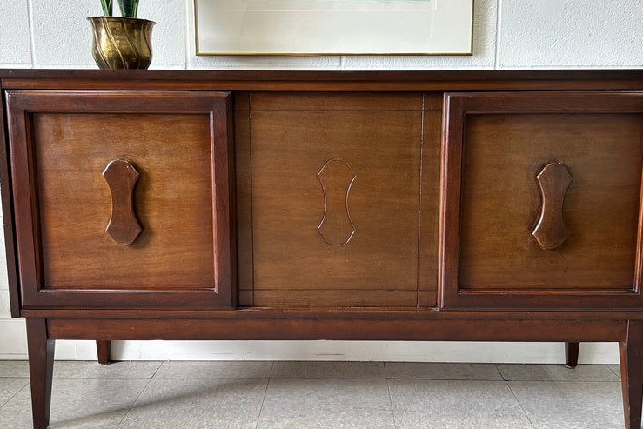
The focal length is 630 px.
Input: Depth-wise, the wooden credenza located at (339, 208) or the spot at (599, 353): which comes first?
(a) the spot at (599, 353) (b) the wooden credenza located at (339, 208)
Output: (b)
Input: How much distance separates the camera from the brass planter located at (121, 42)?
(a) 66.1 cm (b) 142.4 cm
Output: (b)
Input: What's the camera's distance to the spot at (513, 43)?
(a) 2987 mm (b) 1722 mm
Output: (b)
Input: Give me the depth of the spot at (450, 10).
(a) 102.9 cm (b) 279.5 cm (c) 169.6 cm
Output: (c)
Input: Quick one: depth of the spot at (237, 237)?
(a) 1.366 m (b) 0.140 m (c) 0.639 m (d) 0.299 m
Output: (a)
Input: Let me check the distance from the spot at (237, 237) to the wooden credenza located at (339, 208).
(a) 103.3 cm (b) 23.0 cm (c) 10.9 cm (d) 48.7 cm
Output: (b)
